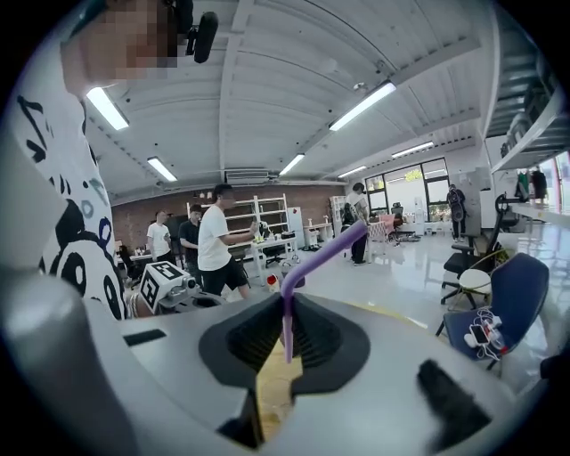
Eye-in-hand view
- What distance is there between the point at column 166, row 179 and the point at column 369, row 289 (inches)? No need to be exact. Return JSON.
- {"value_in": 226}
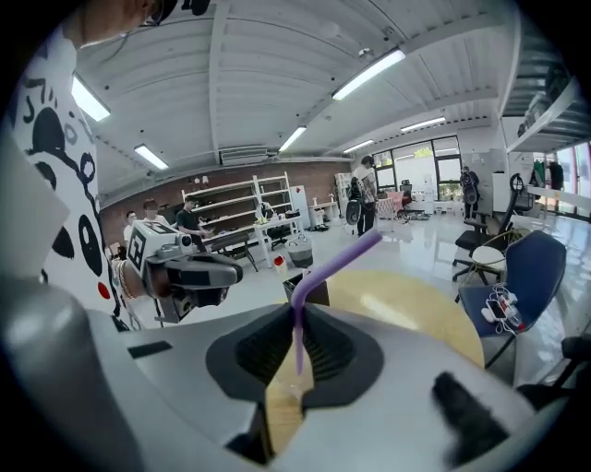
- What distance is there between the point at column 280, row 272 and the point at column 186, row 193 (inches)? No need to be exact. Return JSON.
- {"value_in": 155}
